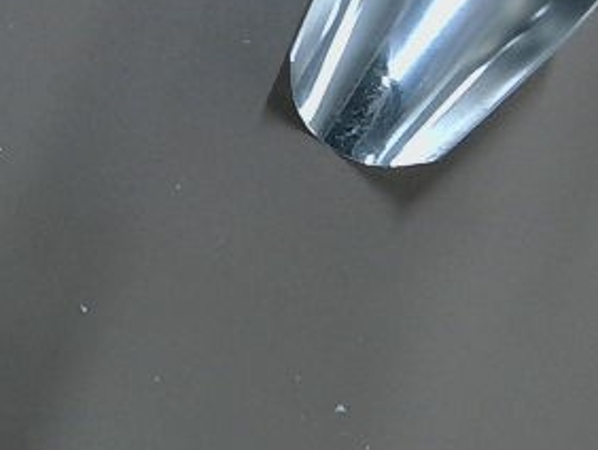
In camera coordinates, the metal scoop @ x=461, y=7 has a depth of 37.4 cm.
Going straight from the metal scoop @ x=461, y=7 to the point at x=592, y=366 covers 14.8 cm.
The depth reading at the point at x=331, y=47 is 37.4 cm.
